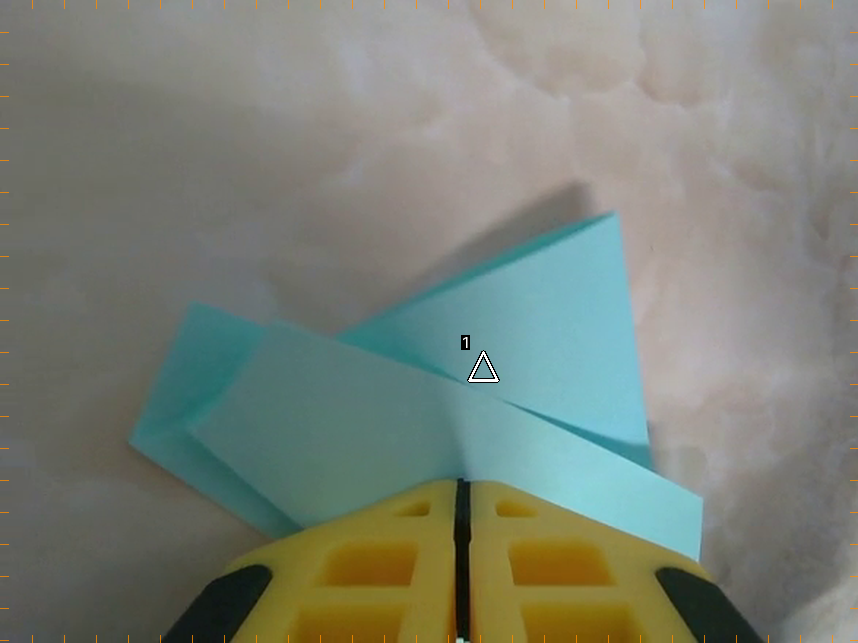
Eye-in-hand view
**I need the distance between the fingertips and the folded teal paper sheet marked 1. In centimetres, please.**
2.3 centimetres.

